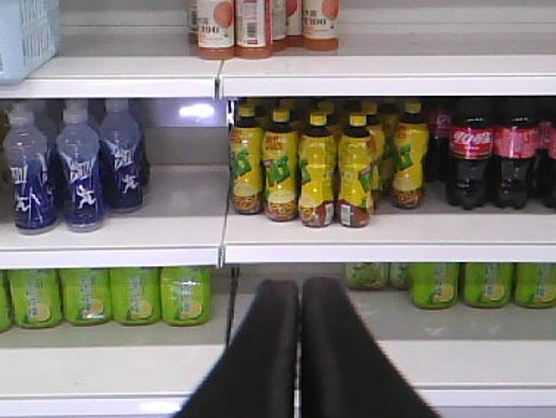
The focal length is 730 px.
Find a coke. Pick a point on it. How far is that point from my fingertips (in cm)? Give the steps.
Where the fingertips would meet: at (294, 333), depth ≈ 12.0 cm
Coke: at (472, 128), depth ≈ 131.8 cm
Forward = object depth − fingertip depth = 131.8 − 12.0 = 119.8 cm
Right of the fingertips ≈ 32.4 cm
Down from the fingertips ≈ -7.3 cm
Straight-line distance = √(forward² + right² + down²) = √(119.8² + 32.4² + (-7.3)²) = 124.3 cm
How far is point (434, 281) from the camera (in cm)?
147.8
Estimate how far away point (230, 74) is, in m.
1.156
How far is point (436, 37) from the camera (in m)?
1.420
